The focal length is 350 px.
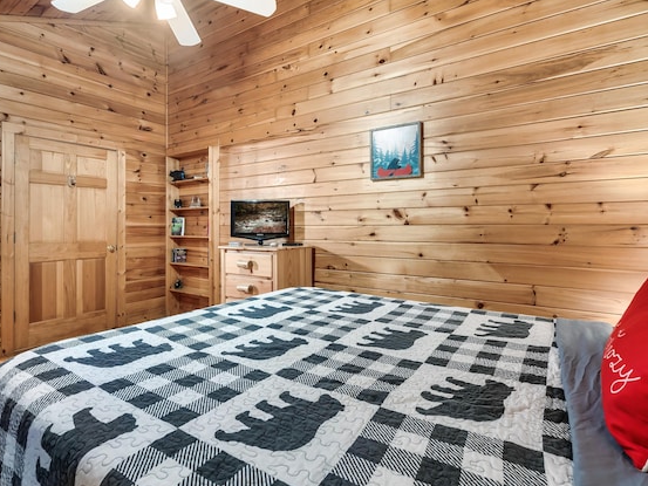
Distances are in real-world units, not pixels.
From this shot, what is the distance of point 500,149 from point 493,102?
0.32m

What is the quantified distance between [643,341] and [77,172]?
4288 millimetres

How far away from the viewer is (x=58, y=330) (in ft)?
11.2

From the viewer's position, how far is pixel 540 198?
7.45 ft

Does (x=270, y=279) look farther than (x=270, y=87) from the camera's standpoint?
No

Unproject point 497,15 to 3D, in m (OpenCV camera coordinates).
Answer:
(1.16, -1.52, 2.37)

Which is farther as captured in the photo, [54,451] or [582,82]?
[582,82]

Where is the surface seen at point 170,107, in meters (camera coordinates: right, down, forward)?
(-1.89, -1.67, 4.30)

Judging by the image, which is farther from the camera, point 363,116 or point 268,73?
point 268,73

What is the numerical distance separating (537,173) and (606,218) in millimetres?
456

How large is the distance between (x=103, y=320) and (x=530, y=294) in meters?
4.00

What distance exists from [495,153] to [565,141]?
0.39 m

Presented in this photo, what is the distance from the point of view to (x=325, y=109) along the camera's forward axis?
3.11 metres

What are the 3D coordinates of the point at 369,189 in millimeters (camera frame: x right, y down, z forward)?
(376, -447, 2918)

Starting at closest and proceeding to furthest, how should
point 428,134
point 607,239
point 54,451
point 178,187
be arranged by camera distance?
point 54,451 → point 607,239 → point 428,134 → point 178,187

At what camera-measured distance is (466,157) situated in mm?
2489

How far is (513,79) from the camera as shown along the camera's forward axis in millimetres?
2314

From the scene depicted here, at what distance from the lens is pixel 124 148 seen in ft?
12.8

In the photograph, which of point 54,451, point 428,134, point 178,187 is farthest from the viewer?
point 178,187

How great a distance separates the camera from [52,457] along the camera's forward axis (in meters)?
0.70

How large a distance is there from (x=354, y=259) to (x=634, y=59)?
7.05 ft

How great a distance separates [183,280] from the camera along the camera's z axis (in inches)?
173

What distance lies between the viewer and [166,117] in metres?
4.32
